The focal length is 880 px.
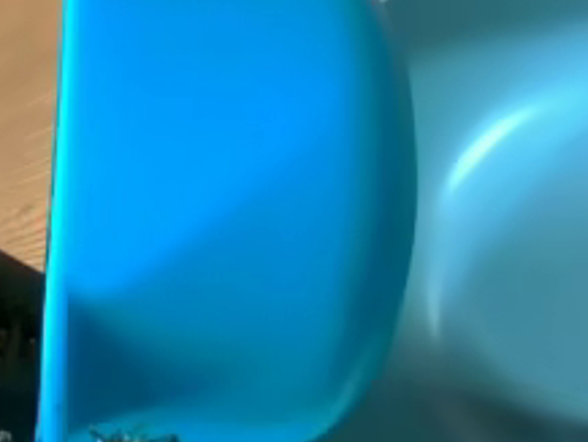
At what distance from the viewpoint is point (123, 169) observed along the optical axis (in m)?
0.091

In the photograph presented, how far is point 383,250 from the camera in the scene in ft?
0.344

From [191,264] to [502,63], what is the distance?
0.202m

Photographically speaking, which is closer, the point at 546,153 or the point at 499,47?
the point at 499,47

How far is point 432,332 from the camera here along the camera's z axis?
31.6 cm

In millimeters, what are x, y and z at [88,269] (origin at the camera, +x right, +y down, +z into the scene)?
(-21, 5, 90)

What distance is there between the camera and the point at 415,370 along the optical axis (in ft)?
1.025

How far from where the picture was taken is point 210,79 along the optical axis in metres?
0.096

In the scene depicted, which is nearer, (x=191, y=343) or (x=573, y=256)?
(x=191, y=343)

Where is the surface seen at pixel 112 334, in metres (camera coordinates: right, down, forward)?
(-0.019, 0.012, 0.092)

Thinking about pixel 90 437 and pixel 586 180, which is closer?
pixel 90 437

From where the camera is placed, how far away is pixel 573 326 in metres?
0.292

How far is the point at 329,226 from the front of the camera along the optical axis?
0.329 ft

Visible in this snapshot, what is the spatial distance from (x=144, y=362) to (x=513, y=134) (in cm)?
22.0

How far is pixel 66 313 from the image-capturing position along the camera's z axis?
0.088 meters

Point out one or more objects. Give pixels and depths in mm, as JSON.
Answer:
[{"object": "scoop", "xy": [215, 174], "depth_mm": 95}]

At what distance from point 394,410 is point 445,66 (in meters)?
0.110

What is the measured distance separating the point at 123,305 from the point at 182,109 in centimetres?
2.2
